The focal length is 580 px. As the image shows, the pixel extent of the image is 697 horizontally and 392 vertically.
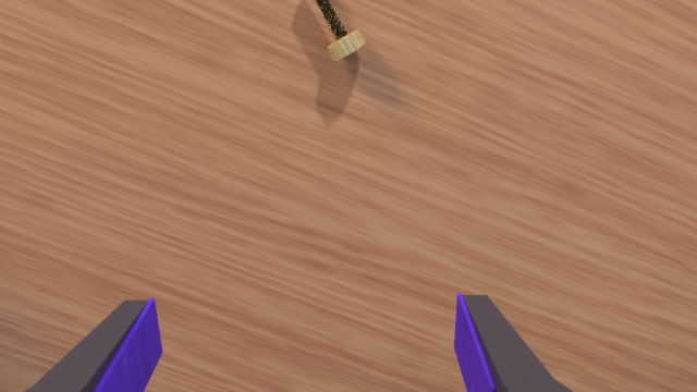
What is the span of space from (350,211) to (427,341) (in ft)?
0.251

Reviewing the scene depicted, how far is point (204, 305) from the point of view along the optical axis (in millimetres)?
271

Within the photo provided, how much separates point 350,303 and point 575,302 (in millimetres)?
105

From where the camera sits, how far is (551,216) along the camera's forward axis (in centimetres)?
25.4

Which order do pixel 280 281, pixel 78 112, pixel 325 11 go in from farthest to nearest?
1. pixel 280 281
2. pixel 78 112
3. pixel 325 11

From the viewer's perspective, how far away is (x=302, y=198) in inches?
9.91

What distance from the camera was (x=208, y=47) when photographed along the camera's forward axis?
230 millimetres

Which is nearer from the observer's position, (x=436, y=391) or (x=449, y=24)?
(x=449, y=24)

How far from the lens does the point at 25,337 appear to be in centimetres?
27.8

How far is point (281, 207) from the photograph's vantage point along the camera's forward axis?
0.831ft

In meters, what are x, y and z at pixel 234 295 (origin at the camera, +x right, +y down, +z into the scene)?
(-0.053, 0.046, 0.269)

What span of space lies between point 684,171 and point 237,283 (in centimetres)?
20.2

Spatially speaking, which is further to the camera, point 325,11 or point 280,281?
point 280,281

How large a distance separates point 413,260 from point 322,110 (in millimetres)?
80

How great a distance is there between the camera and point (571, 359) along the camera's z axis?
0.919 ft

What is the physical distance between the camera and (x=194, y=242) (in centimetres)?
26.0

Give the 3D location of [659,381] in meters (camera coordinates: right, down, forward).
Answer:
(0.153, 0.091, 0.284)

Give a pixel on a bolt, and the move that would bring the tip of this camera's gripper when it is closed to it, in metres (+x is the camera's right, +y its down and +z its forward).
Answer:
(340,33), offset (0.007, -0.093, 0.078)
